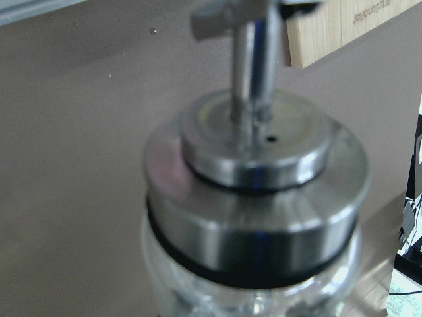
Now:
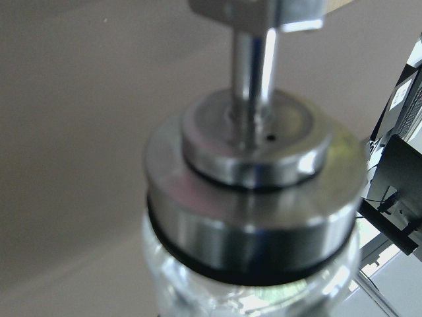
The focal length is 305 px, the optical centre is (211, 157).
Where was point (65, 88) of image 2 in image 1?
[75, 141]
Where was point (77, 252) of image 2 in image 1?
out of view
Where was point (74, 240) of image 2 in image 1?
out of view
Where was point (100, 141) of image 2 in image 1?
[112, 198]
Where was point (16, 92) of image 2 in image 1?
[29, 145]
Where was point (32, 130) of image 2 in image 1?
[44, 185]
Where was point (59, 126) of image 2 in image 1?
[70, 181]
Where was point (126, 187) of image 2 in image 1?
[142, 253]
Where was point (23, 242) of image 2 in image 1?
out of view
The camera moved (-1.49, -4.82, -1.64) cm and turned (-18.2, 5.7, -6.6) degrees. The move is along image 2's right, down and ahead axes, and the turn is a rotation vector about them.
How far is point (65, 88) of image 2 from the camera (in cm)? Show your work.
Same point in image 1: (75, 141)
Lens distortion: small
Corrected for the turn = (75, 141) rotated by (18.2, -5.7, 6.6) degrees = (33, 15)
Disparity in y = 15 − 88 = -73 px
Pixels from centre = 15 − 157 = -142 px
Depth = (focal length × move down − pixels from centre × move ahead) / disparity = (305 × (-4.82) − (-142) × (-1.64)) / (-73) = (-1470.1 − 232.88) / (-73) = -1702.98 / (-73) = 23.3 cm
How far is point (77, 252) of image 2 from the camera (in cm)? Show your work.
Same point in image 1: out of view, so can't triangulate
Depth by eye ≈ 38.2 cm
